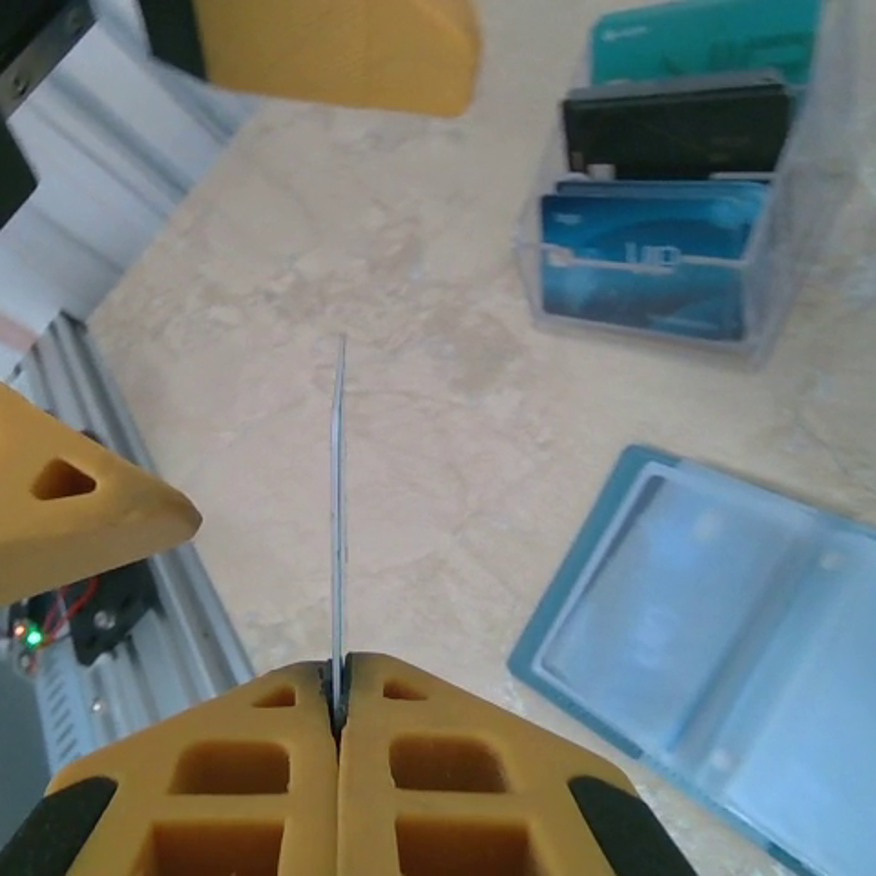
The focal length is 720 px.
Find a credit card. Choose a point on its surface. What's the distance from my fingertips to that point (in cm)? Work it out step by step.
Where the fingertips would meet: at (344, 692), depth ~ 9.4 cm
Credit card: at (661, 41), depth ~ 29.1 cm
Ahead = object depth - fingertip depth = 29.1 - 9.4 = 19.7 cm
Right of the fingertips ~ 13.1 cm
Down from the fingertips ~ -19.4 cm
Straight-line distance = sqrt(ahead**2 + right**2 + down**2) = sqrt(19.7**2 + 13.1**2 + (-19.4)**2) = 30.6 cm
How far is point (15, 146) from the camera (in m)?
0.139
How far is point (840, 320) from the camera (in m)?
0.265
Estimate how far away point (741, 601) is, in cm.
24.0
